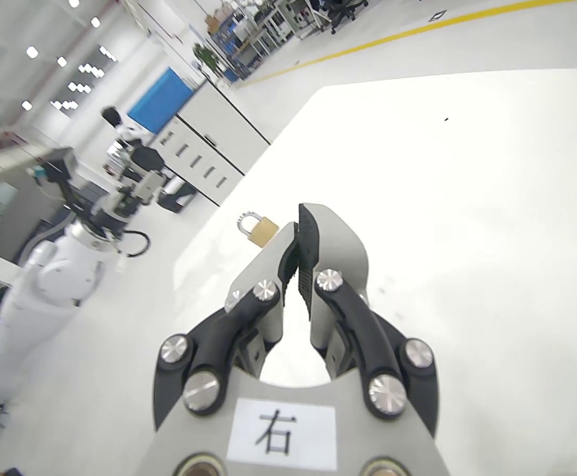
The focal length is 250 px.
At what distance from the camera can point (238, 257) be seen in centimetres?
44.3

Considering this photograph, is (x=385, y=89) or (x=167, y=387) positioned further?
(x=385, y=89)

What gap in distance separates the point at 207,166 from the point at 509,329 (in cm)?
214.5

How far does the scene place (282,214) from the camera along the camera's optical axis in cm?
41.4

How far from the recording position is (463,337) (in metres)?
0.173

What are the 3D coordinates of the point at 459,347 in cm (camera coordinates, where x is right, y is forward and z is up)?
(11.5, 17.2, -7.3)

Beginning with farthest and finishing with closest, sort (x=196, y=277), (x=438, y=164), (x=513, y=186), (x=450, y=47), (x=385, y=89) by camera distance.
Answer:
(x=450, y=47) → (x=196, y=277) → (x=385, y=89) → (x=438, y=164) → (x=513, y=186)

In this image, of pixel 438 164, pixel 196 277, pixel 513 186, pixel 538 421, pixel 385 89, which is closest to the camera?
pixel 538 421

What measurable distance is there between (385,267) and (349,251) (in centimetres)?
15.4

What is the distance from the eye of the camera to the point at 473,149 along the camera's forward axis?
239 millimetres

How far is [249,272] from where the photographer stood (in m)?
0.099

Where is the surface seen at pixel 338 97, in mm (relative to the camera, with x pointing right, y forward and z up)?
(104, 498, 288)

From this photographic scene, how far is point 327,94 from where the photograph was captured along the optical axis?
1.790 feet

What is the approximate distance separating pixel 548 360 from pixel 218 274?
425 millimetres

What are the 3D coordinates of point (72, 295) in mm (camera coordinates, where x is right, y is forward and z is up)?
(-368, 414, -99)

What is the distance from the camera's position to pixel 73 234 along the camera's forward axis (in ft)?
1.260

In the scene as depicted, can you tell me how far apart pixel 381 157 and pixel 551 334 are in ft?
0.802

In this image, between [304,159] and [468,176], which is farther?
[304,159]

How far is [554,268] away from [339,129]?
354 millimetres

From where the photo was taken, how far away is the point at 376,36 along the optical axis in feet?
7.942

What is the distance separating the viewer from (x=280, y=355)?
0.272 m

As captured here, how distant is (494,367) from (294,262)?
0.473 feet

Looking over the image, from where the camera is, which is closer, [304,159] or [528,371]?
[528,371]
